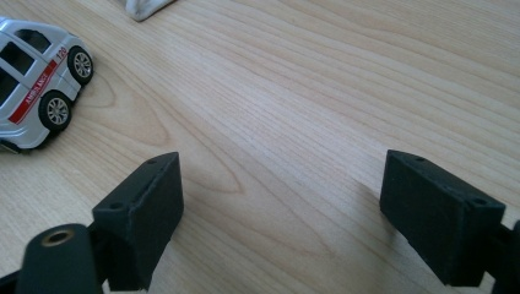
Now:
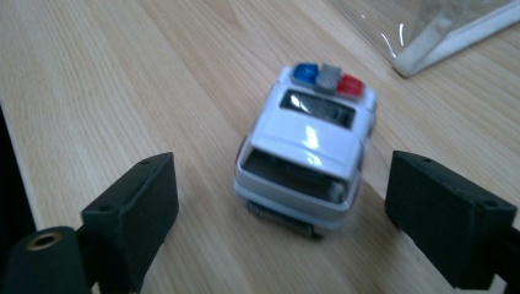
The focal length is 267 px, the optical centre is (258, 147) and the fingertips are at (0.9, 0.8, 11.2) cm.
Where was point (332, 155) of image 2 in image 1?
out of view
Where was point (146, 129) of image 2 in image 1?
out of view
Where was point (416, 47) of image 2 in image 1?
out of view
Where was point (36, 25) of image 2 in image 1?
out of view
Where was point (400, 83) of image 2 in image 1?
[134, 26]
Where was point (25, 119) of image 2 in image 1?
out of view
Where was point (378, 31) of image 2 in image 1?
out of view
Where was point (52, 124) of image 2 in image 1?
out of view
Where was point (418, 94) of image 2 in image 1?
[149, 31]
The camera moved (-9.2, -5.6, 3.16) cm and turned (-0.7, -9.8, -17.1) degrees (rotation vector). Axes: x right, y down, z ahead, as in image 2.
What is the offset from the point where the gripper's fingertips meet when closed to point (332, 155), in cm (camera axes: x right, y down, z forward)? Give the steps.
Same point in image 1: out of view, so can't triangulate
Depth ≈ 7.2 cm
Right of the camera = (x - centre x) · depth / focal length = (332 - 258) · 7.2 / 267 = 2.0 cm
Down from the camera = (y - centre y) · depth / focal length = (155 - 147) · 7.2 / 267 = 0.2 cm
Offset = (right, down, depth) - fingertips = (2.0, 0.2, 7.2) - (0.9, 0.8, 11.2) = (1.1, -0.6, -4.0) cm
Would the fingertips close on that exact spot? maybe
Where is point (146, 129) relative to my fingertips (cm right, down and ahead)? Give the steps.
Same point in image 1: out of view, so can't triangulate
Depth ≈ 11.9 cm
Right of the camera = (x - centre x) · depth / focal length = (146 - 258) · 11.9 / 267 = -5.0 cm
Down from the camera = (y - centre y) · depth / focal length = (129 - 147) · 11.9 / 267 = -0.8 cm
Offset = (right, down, depth) - fingertips = (-5.0, -0.8, 11.9) - (0.9, 0.8, 11.2) = (-5.9, -1.6, 0.7) cm
Would the fingertips close on that exact spot? no
